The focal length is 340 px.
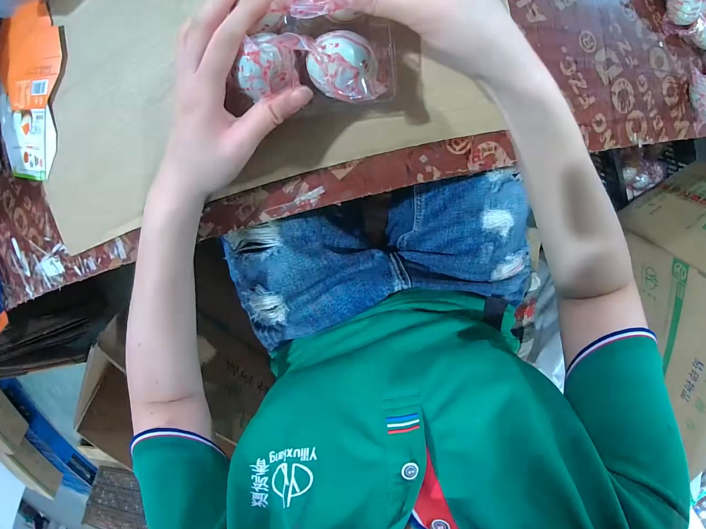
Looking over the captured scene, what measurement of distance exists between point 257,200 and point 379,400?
0.18 metres

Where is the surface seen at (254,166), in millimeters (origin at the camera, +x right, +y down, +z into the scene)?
(-80, -76, 254)

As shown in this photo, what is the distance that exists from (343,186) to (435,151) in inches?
3.14

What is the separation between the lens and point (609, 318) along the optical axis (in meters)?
0.21

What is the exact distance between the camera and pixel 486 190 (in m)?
0.30

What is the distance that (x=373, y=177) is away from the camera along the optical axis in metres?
0.27

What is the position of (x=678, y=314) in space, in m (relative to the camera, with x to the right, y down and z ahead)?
(0.538, 0.097, 0.362)

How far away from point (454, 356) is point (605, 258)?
0.15 metres

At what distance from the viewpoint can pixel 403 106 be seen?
0.773 feet

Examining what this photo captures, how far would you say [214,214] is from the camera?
276mm

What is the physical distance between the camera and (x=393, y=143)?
0.815ft

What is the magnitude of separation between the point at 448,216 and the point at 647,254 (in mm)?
418

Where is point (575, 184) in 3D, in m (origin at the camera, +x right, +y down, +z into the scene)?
(0.150, -0.053, 0.188)

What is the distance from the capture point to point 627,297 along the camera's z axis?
0.21 metres

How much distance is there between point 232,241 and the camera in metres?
0.32

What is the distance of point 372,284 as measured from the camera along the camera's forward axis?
341mm

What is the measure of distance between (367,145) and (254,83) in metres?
0.11
